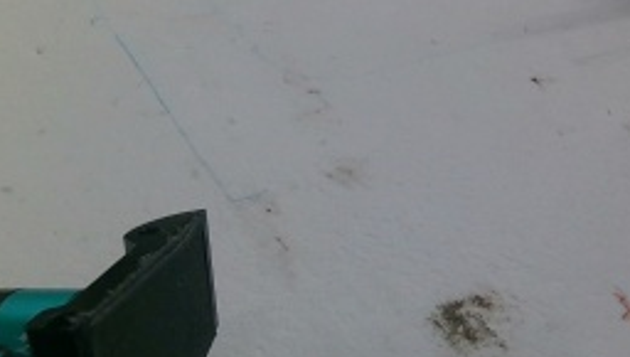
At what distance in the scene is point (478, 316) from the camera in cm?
15.8

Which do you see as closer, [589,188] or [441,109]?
[589,188]

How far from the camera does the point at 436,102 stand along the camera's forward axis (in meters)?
0.24

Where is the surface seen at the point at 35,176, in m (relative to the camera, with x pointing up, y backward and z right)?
(0.000, -0.195, -0.094)

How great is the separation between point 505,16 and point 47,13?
247 mm

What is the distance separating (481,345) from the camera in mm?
150

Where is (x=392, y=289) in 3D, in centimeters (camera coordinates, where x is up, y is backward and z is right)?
(-3.5, -16.4, 2.5)

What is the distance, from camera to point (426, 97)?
0.25 meters

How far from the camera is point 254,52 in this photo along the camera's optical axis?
0.27 m

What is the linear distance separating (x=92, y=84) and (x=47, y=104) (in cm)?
2.0

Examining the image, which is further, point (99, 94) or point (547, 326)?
point (99, 94)

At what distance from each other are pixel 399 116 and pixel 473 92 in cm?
4.6

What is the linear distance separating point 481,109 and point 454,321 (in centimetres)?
11.9

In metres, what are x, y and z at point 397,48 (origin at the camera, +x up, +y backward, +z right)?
(0.068, -0.280, 0.044)

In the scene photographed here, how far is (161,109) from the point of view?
22.7 cm

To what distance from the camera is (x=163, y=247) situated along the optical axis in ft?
0.28

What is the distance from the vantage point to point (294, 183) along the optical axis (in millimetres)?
199

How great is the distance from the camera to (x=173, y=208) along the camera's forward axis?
18.7 cm

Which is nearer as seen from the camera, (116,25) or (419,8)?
(116,25)

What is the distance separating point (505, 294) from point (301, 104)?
0.12 m

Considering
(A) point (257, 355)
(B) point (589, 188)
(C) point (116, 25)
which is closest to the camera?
(A) point (257, 355)

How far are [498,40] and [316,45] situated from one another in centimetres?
10.4

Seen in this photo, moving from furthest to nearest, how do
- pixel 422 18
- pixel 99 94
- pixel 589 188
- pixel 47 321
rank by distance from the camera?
pixel 422 18, pixel 99 94, pixel 589 188, pixel 47 321
